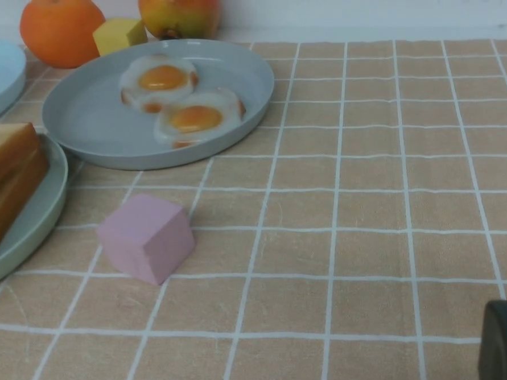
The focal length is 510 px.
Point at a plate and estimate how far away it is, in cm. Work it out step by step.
Pixel: (95, 127)
Edges: (42, 118), (272, 91)
Size in pixels = sqrt((272 - 42)**2 + (118 - 91)**2) = 232 px
Real size ~ 18.2 cm
Distance = focal length * real size / size in pixels = 510 * 18.2 / 232 = 40.0 cm
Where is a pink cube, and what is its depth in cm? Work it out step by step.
Pixel: (144, 234)
Edges: (116, 268), (179, 206)
Size in pixels = sqrt((179 - 116)**2 + (268 - 206)**2) = 88 px
Real size ~ 5.3 cm
Distance = focal length * real size / size in pixels = 510 * 5.3 / 88 = 30.7 cm
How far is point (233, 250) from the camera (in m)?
0.317
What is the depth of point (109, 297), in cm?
29.4
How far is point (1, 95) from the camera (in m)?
0.434
